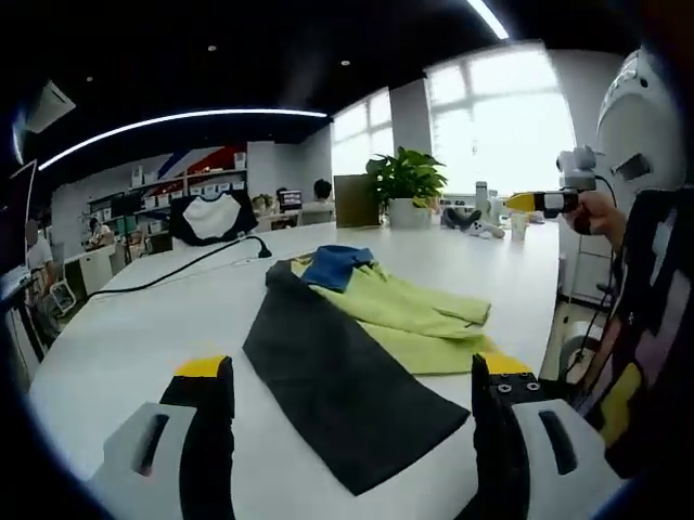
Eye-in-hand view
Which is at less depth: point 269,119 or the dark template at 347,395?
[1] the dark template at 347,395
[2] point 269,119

1

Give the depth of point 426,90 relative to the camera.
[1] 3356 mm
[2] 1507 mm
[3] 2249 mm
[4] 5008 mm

3

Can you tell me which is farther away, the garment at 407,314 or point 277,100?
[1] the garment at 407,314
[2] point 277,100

2

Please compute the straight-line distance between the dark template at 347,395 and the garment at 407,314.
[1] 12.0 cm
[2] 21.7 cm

1

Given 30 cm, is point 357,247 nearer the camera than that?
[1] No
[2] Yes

1

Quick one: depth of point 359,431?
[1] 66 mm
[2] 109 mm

2

